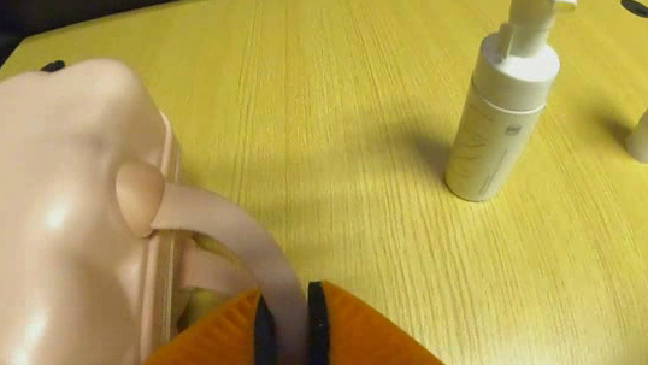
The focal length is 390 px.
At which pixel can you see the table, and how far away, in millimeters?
(608, 272), 228 millimeters

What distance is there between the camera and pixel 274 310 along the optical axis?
0.124m

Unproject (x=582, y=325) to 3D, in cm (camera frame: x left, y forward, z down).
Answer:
(-17.9, 21.1, 12.5)

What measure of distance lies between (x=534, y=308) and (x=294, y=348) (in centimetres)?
19.0

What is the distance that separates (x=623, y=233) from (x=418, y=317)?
18.4cm

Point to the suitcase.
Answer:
(5,248)

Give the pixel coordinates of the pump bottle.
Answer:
(507, 94)

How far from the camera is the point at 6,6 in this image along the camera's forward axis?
381 mm

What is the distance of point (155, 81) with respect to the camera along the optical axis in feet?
1.211

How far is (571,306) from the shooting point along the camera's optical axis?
220 mm

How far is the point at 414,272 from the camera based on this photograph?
25.0 centimetres

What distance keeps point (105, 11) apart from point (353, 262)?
0.510 meters

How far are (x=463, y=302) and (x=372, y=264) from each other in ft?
0.225

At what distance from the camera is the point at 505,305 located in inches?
9.06

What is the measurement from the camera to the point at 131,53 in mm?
399

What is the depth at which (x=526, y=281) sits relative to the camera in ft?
0.777

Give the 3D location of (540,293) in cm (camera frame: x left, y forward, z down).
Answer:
(-14.8, 23.0, 9.4)
